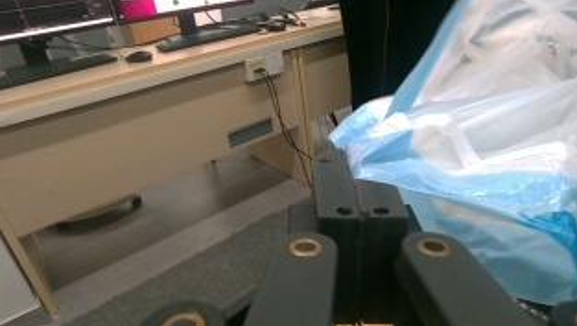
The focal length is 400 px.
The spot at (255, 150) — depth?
Approximately 2.29 m.
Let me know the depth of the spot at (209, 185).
Approximately 2.09 m.
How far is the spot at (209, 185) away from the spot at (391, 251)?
Approximately 2.05 m.
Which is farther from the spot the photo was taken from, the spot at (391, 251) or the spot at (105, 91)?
The spot at (105, 91).
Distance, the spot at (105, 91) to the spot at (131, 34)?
Approximately 2.08 m.
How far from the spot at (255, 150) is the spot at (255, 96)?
Approximately 0.69 m.
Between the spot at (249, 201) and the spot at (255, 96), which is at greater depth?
The spot at (249, 201).
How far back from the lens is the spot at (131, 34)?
Approximately 3.09 m.
